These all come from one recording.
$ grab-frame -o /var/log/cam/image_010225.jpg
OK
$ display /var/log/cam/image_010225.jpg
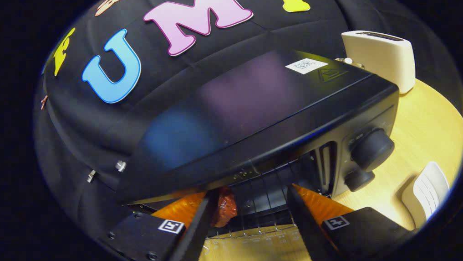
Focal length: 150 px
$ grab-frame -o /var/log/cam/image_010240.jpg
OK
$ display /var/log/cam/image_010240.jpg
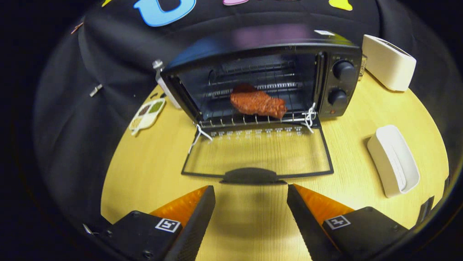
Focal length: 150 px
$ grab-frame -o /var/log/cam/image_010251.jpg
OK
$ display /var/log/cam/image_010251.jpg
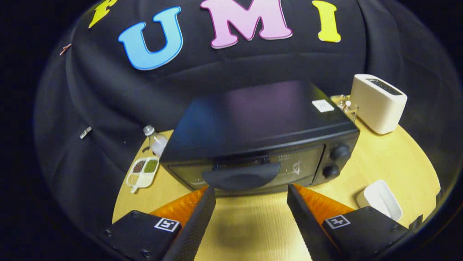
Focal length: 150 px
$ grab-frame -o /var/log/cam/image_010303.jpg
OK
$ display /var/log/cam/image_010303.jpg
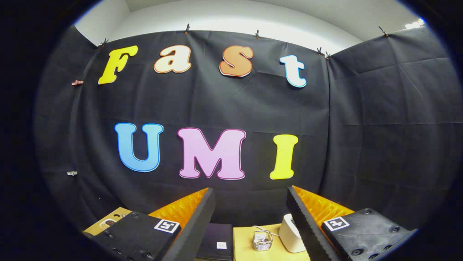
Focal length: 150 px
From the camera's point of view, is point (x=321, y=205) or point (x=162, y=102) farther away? point (x=162, y=102)
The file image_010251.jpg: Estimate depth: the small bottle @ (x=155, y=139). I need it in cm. 39.2
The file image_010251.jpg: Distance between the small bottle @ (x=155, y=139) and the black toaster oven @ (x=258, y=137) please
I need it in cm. 32.4
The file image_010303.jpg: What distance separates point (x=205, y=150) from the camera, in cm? 75.2
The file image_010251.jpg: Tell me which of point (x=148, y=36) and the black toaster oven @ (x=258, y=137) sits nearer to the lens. black toaster oven @ (x=258, y=137)
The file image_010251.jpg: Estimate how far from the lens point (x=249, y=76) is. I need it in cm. 63.9
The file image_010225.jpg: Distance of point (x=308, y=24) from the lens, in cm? 38.9
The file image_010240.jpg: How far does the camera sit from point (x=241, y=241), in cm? 17.9
